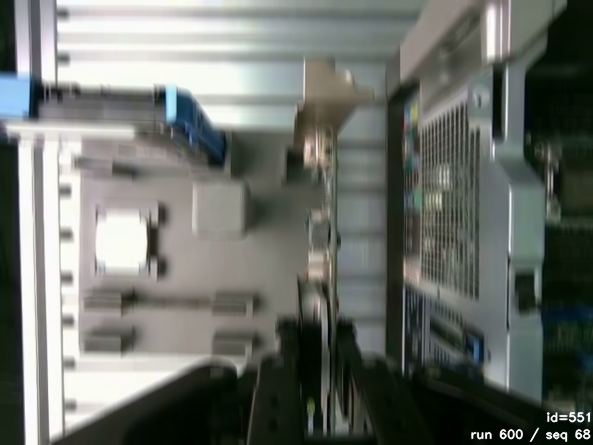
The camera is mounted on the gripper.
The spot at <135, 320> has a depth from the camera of 0.33 m.
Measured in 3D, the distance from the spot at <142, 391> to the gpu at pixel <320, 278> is 0.27 m.
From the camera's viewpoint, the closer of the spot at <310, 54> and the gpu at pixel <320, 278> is the gpu at pixel <320, 278>.
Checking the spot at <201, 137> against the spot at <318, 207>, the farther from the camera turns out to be the spot at <318, 207>.
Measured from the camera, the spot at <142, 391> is 0.34 m away.
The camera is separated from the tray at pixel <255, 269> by 0.33 m.
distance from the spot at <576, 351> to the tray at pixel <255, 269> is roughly 0.30 m
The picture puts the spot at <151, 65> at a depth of 0.33 m.
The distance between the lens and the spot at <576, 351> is 0.32 m.
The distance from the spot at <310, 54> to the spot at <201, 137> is 0.17 m.
